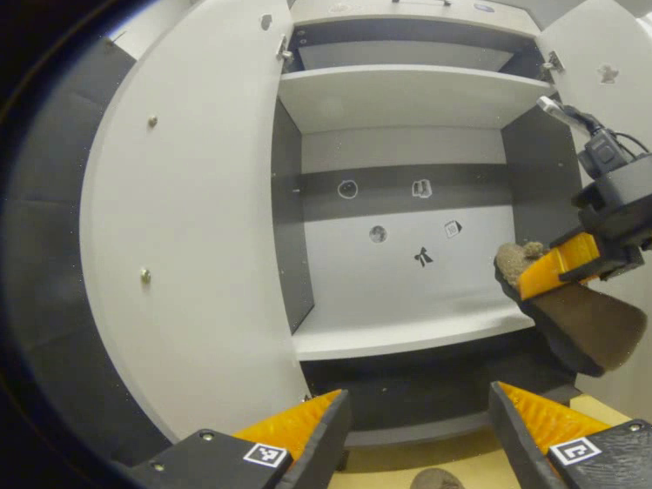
How much distance separates the camera from point (404, 378)? A rough figure will do. Answer in a sentence. Point (404, 378) has a depth from the camera of 54 cm.
Give me the depth of point (247, 334). A rough figure will do. Answer in a sentence. Point (247, 334) sits 25 cm from the camera.
Where along the depth axis is point (639, 283), counting from the camera? A rough figure will do. Answer in a sentence. Point (639, 283) lies at roughly 18 cm from the camera.
Identify whichever of point (455, 362) and point (242, 340) lies farther from the camera. Answer in a sentence. Of point (455, 362) and point (242, 340), the more distant from the viewpoint is point (455, 362).
Distance from camera: which is greater, point (397, 133) or point (518, 444)? Answer in a sentence. Between point (397, 133) and point (518, 444), the object deeper in the scene is point (397, 133).
